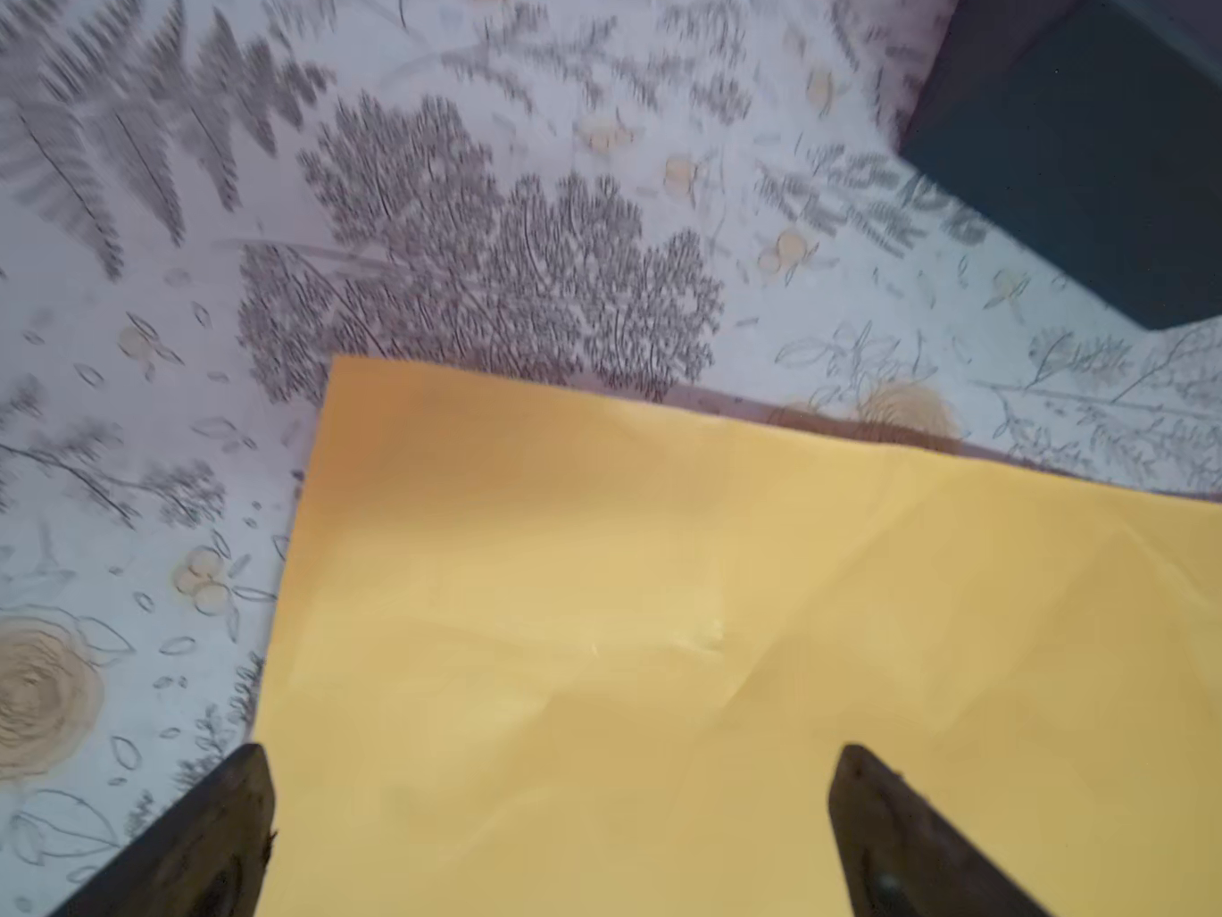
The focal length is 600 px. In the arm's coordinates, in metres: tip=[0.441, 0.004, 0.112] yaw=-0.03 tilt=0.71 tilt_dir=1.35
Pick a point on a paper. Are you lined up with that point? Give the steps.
Paper: pixel (607, 606)
Spot straight below the gripper: (514, 681)
Error right in the picture ~ 0.027 m
Error up in the picture ~ 0.020 m
Picture right, in the arm's axes = (cos(yaw), sin(yaw)) = (cos(-0.03), sin(-0.03)) = (1.000, -0.030)
Picture up, in the arm's axes = (-sin(yaw), cos(yaw)) = (0.030, 1.000)
Move = error right * picture right + error up * picture up = 0.027 * (1.000, -0.030) + 0.020 * (0.030, 1.000) = (0.028, 0.019) m
Target = tip + move = (0.441, 0.004) + (0.028, 0.019) = (0.469, 0.023) m
Length of the move = sqrt(0.028**2 + 0.019**2) = 0.034 m
Lined up (within 0.02 m)? 0.034 >= 0.02, so no
